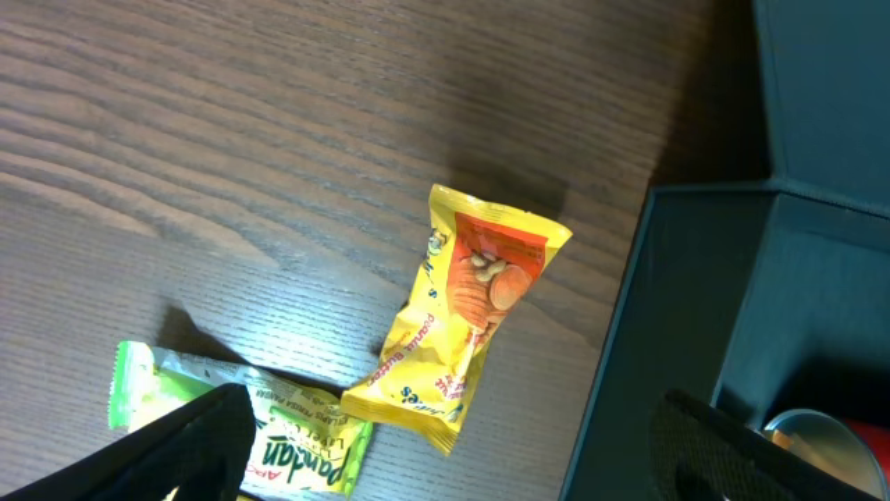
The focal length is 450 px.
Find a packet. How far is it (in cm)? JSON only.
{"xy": [492, 248], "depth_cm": 19.0}
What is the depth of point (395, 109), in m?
0.217
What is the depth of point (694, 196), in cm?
19.1
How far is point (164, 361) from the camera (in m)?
0.205
